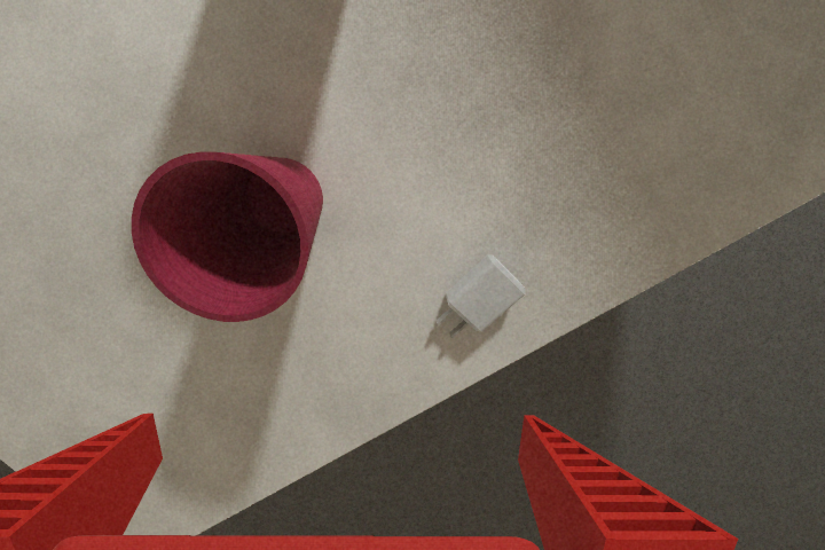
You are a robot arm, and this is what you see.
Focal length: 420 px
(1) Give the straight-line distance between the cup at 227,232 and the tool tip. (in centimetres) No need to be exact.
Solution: Approx. 15 cm.
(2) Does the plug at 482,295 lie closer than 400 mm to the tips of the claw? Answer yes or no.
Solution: Yes.
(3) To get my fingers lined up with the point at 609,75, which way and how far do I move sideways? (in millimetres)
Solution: 134 mm to the right.
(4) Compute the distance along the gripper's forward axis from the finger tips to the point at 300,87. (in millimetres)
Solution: Approx. 161 mm.
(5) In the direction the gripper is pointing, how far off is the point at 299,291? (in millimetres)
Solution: Approx. 163 mm.
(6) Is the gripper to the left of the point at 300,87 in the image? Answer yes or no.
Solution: No.
